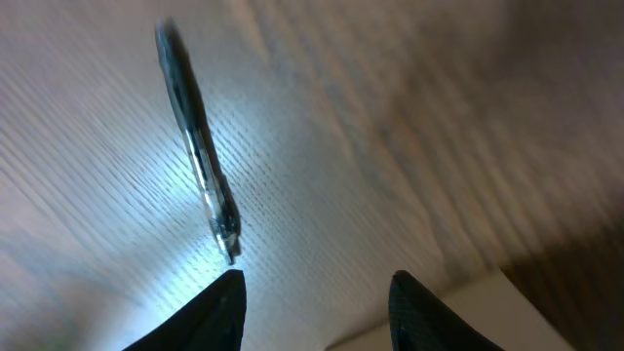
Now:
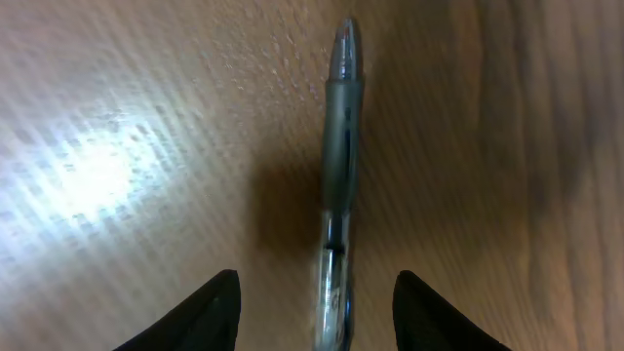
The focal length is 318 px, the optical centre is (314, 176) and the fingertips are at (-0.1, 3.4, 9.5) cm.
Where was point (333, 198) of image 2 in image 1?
[181, 122]
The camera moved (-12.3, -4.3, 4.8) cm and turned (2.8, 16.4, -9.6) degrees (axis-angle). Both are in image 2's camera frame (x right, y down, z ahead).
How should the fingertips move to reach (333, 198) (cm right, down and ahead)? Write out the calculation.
Match in image 1: (181, 122)
Lens distortion: small
Corrected for the turn = (181, 122) rotated by (-2.8, -16.4, 9.6) degrees = (71, 96)
Shift in x = 71 - 333 = -262 px
Pixels from centre = 71 - 314 = -243 px
Depth = (focal length · move right - pixels from centre · move ahead) / shift = (318 · (-12.3) - (-243) · 4.8) / (-262) = (-3911.4 - (-1166.4)) / (-262) = -2745 / (-262) = 10.5 cm
Right of the camera = (x - centre x) · depth / focal length = (333 - 314) · 10.5 / 318 = 0.6 cm
Down from the camera = (y - centre y) · depth / focal length = (198 - 176) · 10.5 / 318 = 0.7 cm
Offset = (right, down, depth) - fingertips = (0.6, 0.7, 10.5) - (-0.1, 3.4, 9.5) = (0.7, -2.7, 1.0) cm
Would the fingertips close on that exact spot? no
